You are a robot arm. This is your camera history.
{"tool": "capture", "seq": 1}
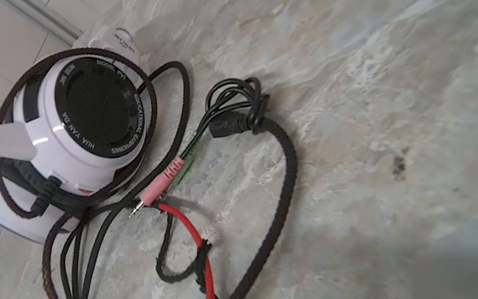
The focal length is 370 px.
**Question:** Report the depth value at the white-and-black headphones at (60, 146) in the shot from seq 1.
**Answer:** 205 millimetres

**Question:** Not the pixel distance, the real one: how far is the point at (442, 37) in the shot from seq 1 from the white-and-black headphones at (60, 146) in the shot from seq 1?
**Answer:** 187 millimetres

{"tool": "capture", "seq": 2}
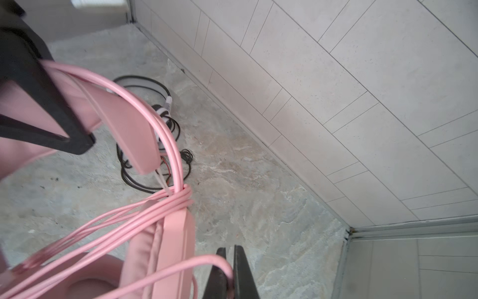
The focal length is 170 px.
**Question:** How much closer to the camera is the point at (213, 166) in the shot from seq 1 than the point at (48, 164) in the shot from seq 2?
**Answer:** 174 millimetres

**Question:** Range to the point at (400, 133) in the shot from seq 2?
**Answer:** 407 millimetres

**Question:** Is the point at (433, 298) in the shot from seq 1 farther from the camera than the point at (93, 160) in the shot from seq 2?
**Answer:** No

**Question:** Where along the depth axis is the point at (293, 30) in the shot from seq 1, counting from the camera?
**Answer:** 219 millimetres

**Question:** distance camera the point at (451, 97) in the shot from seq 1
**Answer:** 145 millimetres

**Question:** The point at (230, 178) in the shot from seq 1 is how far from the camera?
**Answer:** 197 millimetres

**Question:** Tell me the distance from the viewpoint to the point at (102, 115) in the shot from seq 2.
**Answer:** 123 millimetres

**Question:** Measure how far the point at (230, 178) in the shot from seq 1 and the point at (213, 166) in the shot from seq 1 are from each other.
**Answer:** 18 millimetres

